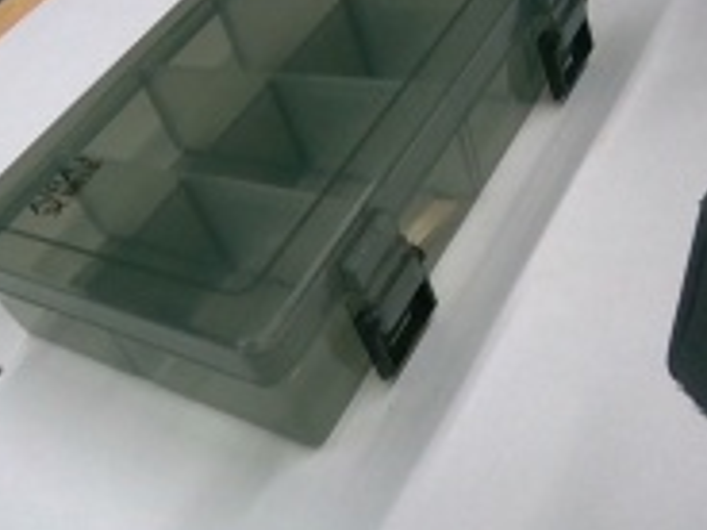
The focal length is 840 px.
The spot at column 201, row 263 vs the spot at column 220, row 236: is the first one farther from the camera?
Answer: No
The spot at column 270, row 101 vs the spot at column 278, row 293: is the first one farther from the camera?
Answer: Yes
Distance from the spot at column 270, row 101 to the spot at column 439, row 289? No need to be exact.
Answer: Looks like 0.08 m.
Please report the distance between the lens and the spot at column 655, row 232. No need to be exact.
Answer: 0.23 m or so.
Range to the spot at column 655, row 328? No need to be exact.
Answer: Approximately 0.21 m.
In the actual world, the spot at column 655, row 328 is how far from the spot at column 655, row 232? No need to be exact.
Answer: Approximately 0.03 m.
How far off is the spot at column 439, row 289 from whoever took this picture? No need to be exact.
Answer: I'd estimate 0.24 m.
What distance is there between the spot at column 220, row 236 and the spot at column 278, row 293? No need to be exact.
Answer: About 0.05 m.
